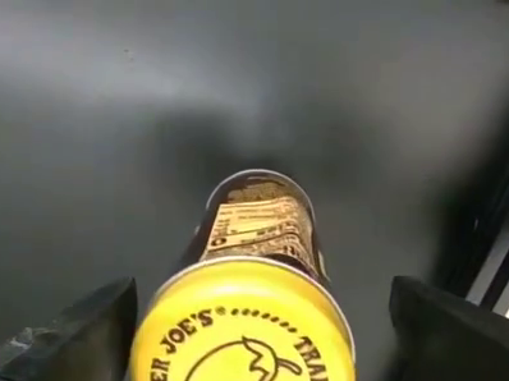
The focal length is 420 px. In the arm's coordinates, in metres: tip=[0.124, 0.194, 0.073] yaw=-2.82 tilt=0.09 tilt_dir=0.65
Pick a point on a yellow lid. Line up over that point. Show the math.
Yellow lid: at (243, 362)
Where the gripper would land: (275, 300)
Gap right in the picture ~ -0.007 m
Gap up in the picture ~ 0.001 m
Picture right, in the arm's axes = (cos(yaw), sin(yaw)) = (cos(-2.82), sin(-2.82)) = (-0.949, -0.316)
Picture up, in the arm's axes = (-sin(yaw), cos(yaw)) = (0.316, -0.949)
Move = gap right * picture right + gap up * picture up = -0.007 * (-0.949, -0.316) + 0.001 * (0.316, -0.949) = (0.007, 0.001) m
Goal = tip + move = (0.124, 0.194) + (0.007, 0.001) = (0.131, 0.195) m
Length of the move = sqrt(0.007**2 + 0.001**2) = 0.007 m
Lined up before the move (within 0.02 m)? 0.007 < 0.02, so yes
